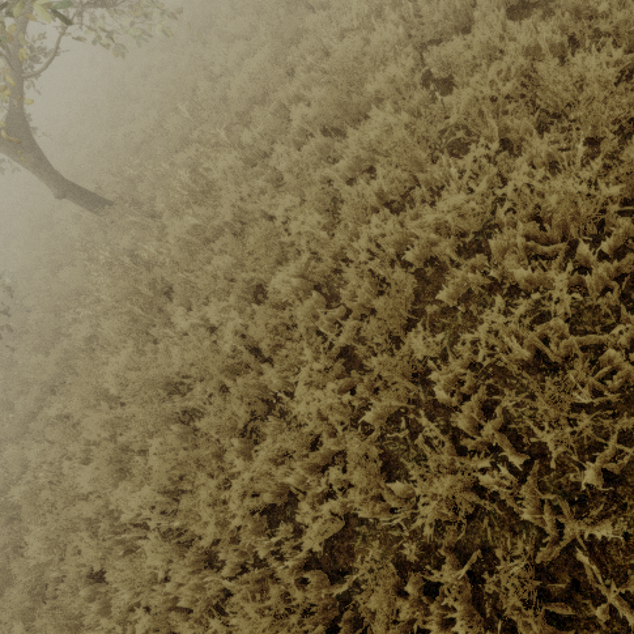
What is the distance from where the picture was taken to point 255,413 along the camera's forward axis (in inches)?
194

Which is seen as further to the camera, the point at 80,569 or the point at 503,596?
the point at 80,569

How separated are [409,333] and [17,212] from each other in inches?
641

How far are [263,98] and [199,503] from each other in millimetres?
6603

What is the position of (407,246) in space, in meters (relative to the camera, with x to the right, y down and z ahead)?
(0.94, -0.74, 4.29)

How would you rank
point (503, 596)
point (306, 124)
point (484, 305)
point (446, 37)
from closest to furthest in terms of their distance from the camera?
point (503, 596) → point (484, 305) → point (446, 37) → point (306, 124)

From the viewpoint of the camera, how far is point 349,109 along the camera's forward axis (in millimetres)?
5696

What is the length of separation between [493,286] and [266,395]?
9.27ft

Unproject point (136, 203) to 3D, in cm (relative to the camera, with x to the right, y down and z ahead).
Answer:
(-387, -247, 907)

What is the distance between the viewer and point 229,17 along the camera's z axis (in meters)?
9.48

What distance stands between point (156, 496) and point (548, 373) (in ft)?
15.1

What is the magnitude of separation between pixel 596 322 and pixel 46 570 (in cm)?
796

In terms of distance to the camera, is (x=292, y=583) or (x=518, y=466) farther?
(x=292, y=583)

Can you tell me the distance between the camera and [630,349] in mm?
3091

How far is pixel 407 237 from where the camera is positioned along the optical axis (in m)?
4.52

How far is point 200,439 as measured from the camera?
4.79m

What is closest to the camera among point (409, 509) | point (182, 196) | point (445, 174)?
point (409, 509)

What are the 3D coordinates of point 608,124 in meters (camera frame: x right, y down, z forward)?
(2.58, -1.70, 3.55)

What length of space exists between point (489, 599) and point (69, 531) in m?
5.85

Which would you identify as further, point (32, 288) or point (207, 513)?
point (32, 288)

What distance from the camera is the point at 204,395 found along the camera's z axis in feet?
17.4

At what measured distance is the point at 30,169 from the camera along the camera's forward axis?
313 inches

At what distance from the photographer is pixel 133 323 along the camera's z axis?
757 centimetres
